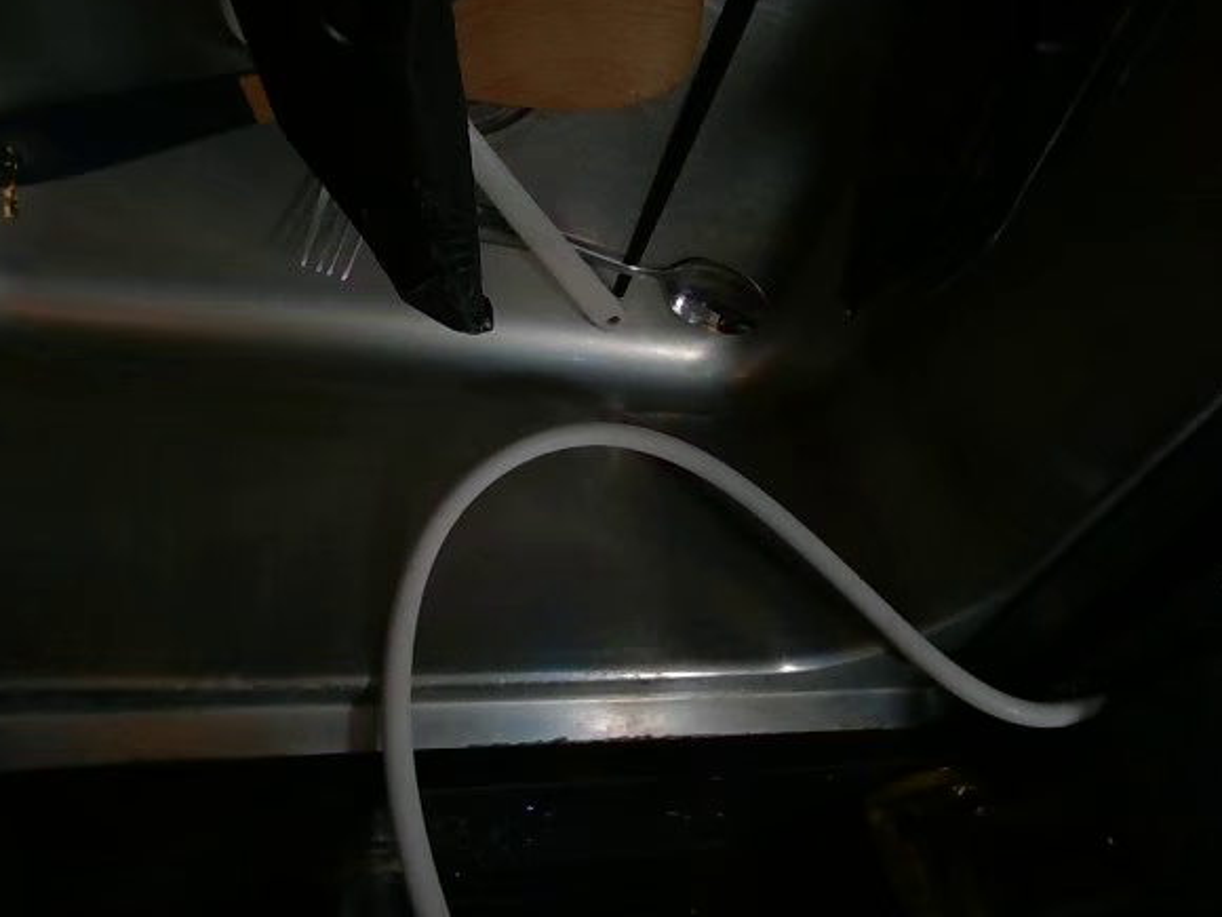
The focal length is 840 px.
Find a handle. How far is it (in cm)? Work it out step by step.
Position in the image: (49, 142)
Opposite edges: (107, 95), (121, 161)
Size in the image = sqrt((121 - 107)^2 + (161 - 95)^2) = 67 px
Real size ≈ 2.6 cm
Depth = focal length * real size / size in the image = 840 * 2.6 / 67 = 32.6 cm
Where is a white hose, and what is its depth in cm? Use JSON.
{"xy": [1018, 711], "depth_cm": 35.9}
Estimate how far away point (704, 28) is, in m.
0.367
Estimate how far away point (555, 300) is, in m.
0.447
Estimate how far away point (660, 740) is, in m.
0.363
